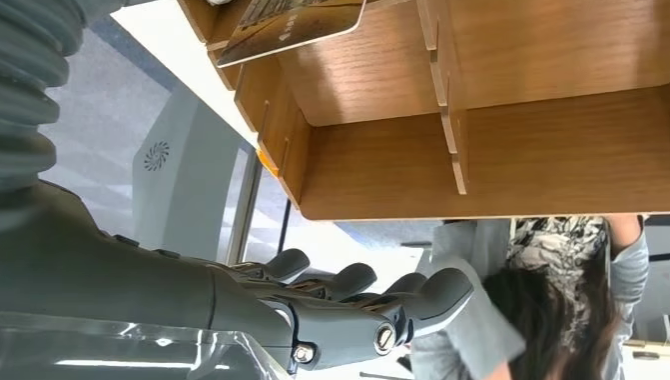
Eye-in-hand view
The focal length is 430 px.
the spot at pixel (542, 194) distance to camera: 19.6 centimeters
proximity winner the spot at pixel (508, 208) vs the card at (292, 11): the card at (292, 11)
more distant of the spot at pixel (470, 144) / the spot at pixel (258, 20): the spot at pixel (470, 144)
range to the spot at pixel (285, 84): 24.0 centimeters
farther one between the spot at pixel (213, 204) and the spot at pixel (592, 94): the spot at pixel (213, 204)
the spot at pixel (592, 94) ↔ the card at (292, 11) distance: 15.1 centimeters
the spot at pixel (285, 84) ↔ the spot at pixel (470, 144) distance: 10.6 centimeters
